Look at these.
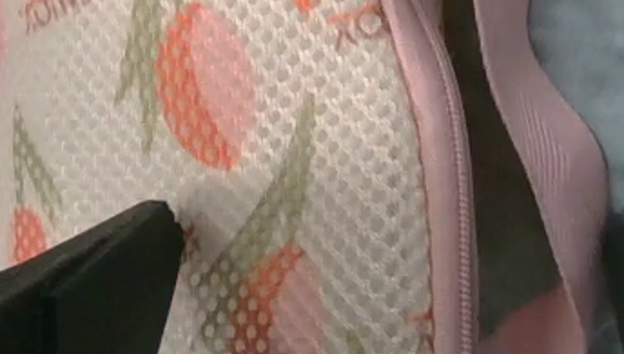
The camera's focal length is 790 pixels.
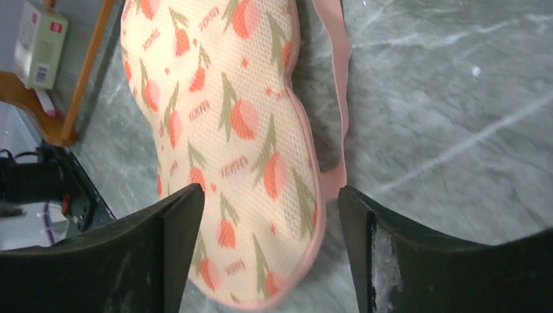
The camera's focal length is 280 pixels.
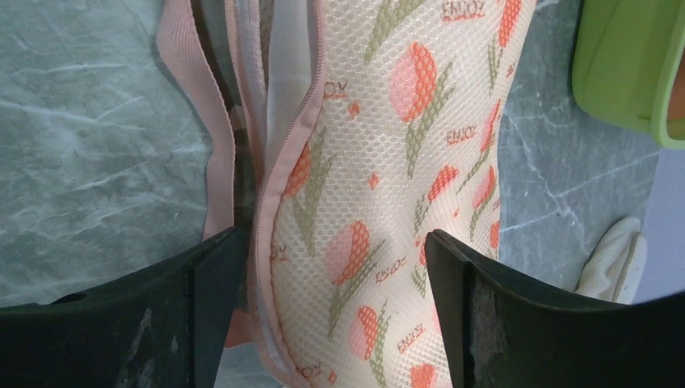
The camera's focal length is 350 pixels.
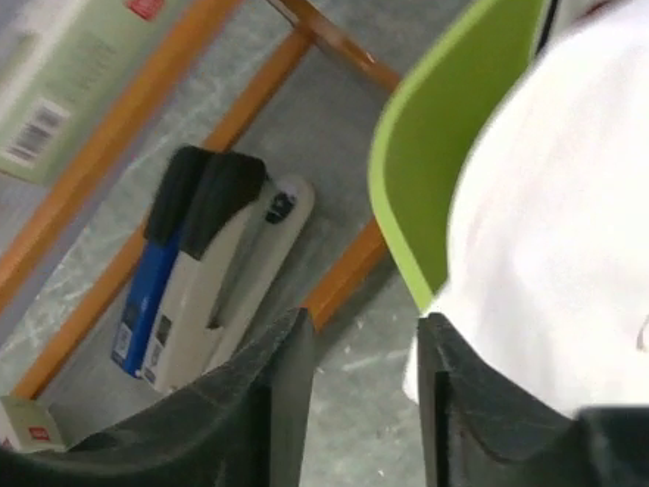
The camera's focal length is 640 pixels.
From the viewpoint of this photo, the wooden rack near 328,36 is 37.3 cm away.
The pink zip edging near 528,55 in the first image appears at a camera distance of 14.6 cm.
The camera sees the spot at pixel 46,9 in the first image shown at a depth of 16.9 cm.
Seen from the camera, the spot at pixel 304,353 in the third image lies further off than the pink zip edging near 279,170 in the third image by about 2.1 cm.
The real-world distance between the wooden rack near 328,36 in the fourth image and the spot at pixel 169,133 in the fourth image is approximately 22.3 cm.
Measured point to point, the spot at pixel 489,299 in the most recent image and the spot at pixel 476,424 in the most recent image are 16.0 cm apart.
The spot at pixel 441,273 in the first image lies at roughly 12.6 cm from the camera.
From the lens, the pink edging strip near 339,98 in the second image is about 21.3 cm away.
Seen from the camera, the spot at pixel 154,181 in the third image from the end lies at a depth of 33.7 cm.
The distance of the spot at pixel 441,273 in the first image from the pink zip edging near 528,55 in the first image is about 4.8 cm.
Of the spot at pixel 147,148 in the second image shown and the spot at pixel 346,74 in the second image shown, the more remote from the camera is the spot at pixel 147,148 in the second image shown.
